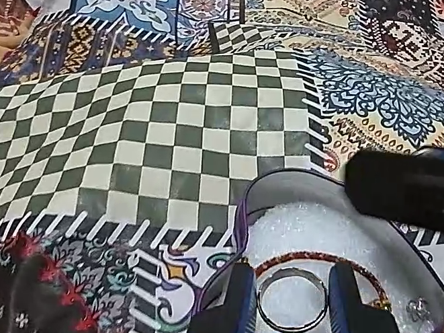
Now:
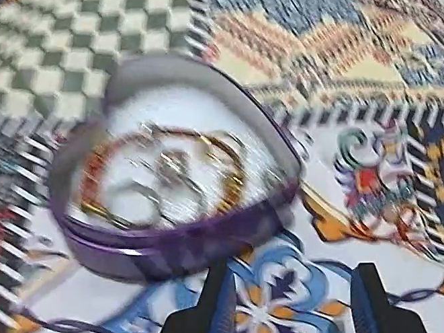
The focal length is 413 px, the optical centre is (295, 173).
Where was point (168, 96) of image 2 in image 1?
[302, 215]
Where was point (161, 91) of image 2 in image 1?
[293, 209]
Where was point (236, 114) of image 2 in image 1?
[374, 241]
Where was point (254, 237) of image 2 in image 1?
out of view
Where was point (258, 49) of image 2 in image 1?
hidden
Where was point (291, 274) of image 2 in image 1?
out of view
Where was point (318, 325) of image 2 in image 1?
out of view
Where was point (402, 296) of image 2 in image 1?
out of view
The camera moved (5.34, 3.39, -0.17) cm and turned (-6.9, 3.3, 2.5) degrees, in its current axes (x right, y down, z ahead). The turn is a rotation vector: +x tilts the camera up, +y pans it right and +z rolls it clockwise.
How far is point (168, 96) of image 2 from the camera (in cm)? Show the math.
Same point in image 1: (302, 215)
Lens distortion: too large to triangulate
Depth ≈ 18.8 cm
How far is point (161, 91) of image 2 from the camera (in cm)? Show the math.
Same point in image 1: (293, 209)
Lens distortion: too large to triangulate
Depth ≈ 19.0 cm
